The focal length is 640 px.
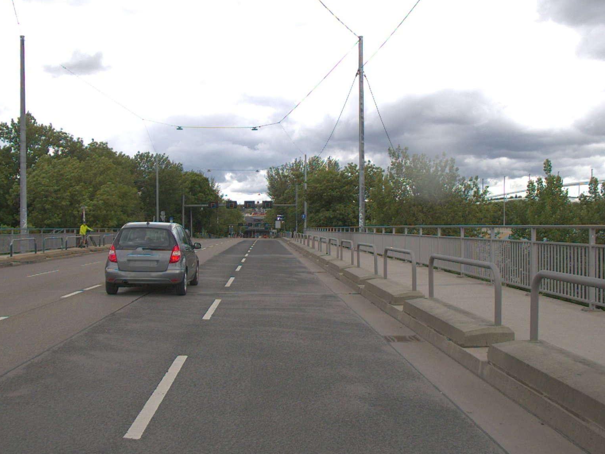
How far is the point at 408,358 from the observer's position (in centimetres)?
756

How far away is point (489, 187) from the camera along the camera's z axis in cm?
3893

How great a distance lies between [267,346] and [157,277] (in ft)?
17.8

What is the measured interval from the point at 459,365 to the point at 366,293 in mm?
7429

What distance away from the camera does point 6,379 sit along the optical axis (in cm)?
617

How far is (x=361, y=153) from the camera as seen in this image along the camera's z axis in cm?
3790

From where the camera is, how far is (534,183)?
41.4 m

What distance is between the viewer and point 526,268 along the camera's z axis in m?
13.2

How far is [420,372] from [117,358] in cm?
337

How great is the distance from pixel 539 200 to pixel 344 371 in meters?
35.5

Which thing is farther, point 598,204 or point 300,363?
point 598,204

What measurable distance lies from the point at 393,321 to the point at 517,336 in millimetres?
3197

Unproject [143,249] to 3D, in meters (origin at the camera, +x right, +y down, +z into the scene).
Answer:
(-3.25, 0.43, 13.01)

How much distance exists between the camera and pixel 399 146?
116 feet

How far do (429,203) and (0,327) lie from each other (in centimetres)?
2915

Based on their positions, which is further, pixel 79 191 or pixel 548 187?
pixel 79 191

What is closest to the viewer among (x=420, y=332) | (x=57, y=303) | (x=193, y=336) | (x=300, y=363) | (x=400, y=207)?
(x=300, y=363)

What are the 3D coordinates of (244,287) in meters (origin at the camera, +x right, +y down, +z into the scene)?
(-1.47, 1.46, 16.31)

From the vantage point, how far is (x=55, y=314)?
10.6 m

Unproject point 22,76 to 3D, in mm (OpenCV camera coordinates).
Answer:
(-16221, -8275, 36653)

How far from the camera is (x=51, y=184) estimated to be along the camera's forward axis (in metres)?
59.4

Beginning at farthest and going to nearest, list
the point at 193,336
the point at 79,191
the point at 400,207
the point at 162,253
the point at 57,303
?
1. the point at 79,191
2. the point at 400,207
3. the point at 162,253
4. the point at 57,303
5. the point at 193,336

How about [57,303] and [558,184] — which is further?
[558,184]
